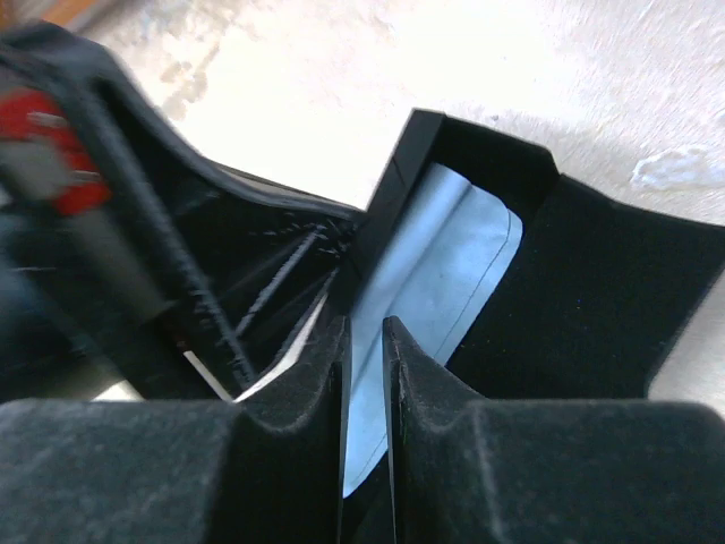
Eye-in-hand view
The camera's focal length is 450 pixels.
Q1. What is the distance between the camera and the point at (215, 244)?
A1. The distance between the lens and the point at (215, 244) is 4.5 inches.

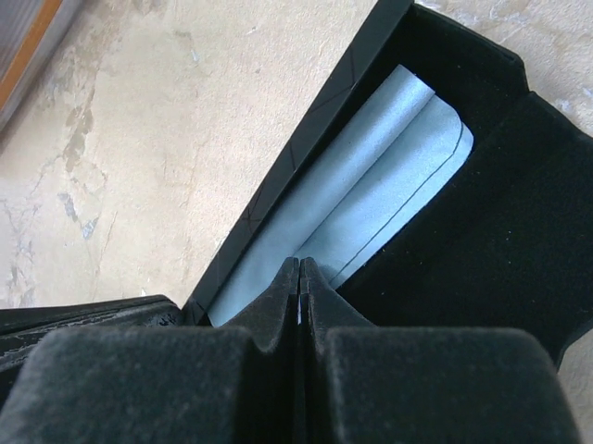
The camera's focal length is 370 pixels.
Q2. What is the distance between the camera and the point at (217, 152)?
A2. The distance between the lens and the point at (217, 152) is 7.7 inches.

